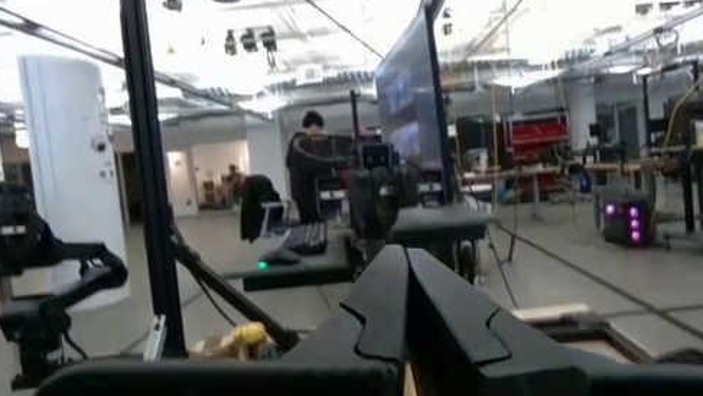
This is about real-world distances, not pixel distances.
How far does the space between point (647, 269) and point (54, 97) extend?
498.5 centimetres

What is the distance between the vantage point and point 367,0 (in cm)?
437.2

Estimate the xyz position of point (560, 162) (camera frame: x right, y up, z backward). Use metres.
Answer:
(2.481, 0.420, -5.475)

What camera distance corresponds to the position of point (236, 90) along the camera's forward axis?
5.088 meters

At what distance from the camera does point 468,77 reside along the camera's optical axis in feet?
17.121

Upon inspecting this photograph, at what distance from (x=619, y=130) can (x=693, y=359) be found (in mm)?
5312

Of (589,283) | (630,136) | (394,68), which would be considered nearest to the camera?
(394,68)

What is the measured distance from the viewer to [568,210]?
5789mm

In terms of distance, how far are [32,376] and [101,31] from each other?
3.619 metres

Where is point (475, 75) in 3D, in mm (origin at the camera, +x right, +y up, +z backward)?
(1400, 1374, -5213)

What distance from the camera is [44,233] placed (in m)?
0.768

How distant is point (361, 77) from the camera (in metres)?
5.222

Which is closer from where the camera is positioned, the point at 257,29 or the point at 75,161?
the point at 75,161

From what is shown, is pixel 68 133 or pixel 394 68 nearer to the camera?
pixel 394 68

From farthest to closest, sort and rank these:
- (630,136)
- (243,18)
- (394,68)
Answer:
(630,136)
(243,18)
(394,68)

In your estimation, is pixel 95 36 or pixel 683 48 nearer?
pixel 95 36

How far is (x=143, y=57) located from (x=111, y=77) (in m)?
4.234

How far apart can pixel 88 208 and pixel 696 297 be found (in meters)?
4.573

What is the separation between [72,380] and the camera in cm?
3.5

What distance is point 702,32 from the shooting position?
190.74 inches

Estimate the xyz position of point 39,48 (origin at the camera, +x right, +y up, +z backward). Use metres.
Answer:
(-2.536, 1.217, -3.816)

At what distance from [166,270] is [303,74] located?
4.557 meters

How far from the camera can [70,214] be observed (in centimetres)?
372.9
